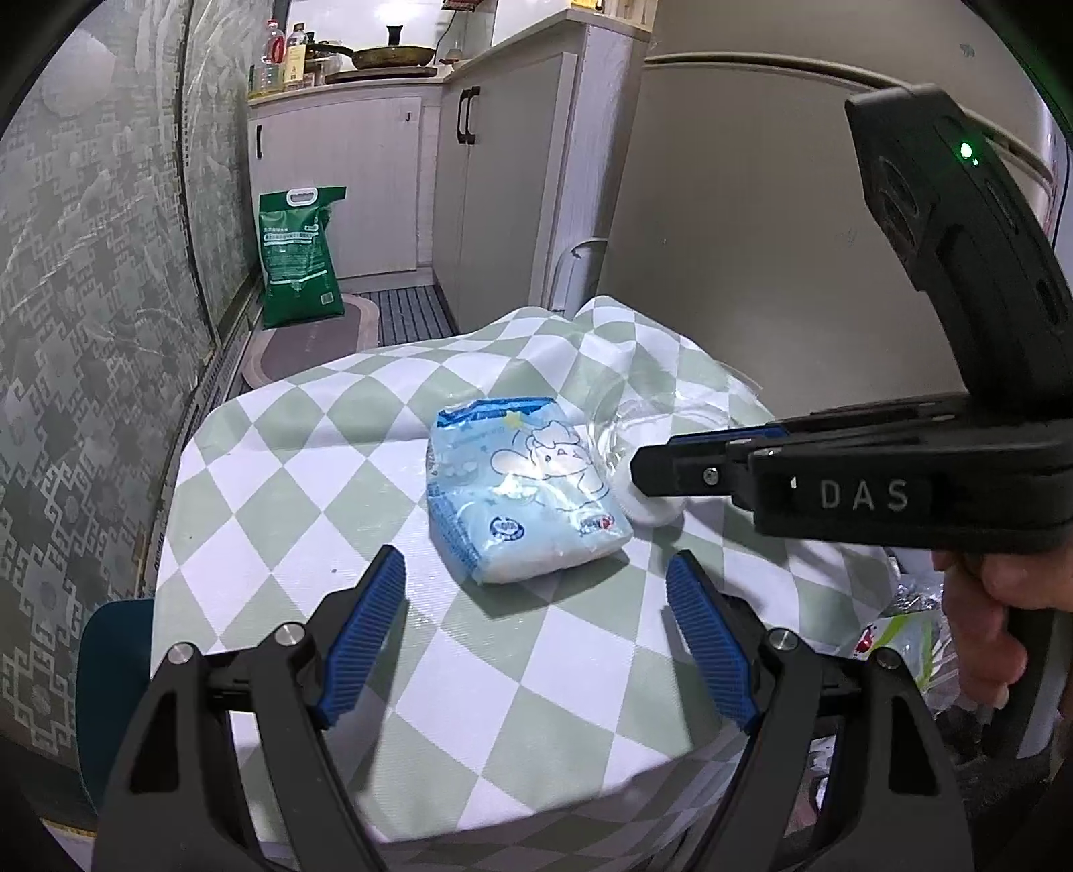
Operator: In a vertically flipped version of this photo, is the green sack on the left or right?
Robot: left
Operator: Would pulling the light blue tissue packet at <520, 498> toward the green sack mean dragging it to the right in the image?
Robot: no
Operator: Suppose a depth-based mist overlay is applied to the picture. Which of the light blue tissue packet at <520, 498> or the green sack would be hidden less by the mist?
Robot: the light blue tissue packet
